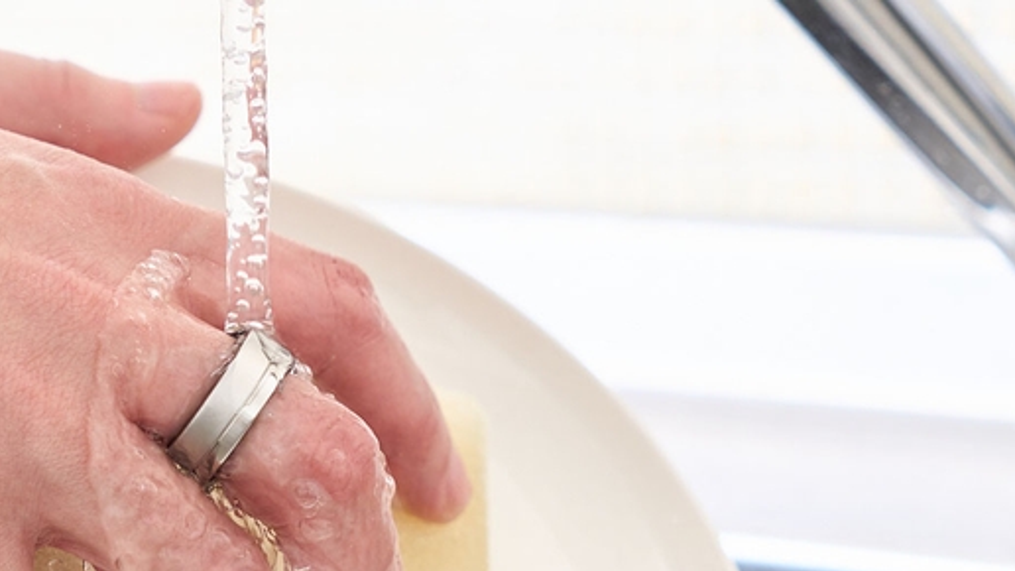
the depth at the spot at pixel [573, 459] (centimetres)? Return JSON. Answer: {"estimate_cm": 33.3}
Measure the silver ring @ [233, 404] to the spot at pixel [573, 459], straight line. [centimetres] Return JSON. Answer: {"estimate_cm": 8.9}
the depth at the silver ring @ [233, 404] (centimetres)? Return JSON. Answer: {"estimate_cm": 26.3}
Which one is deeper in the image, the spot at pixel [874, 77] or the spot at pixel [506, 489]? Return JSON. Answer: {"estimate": "spot at pixel [506, 489]"}
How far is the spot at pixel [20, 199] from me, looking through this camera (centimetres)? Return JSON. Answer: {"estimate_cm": 27.8}
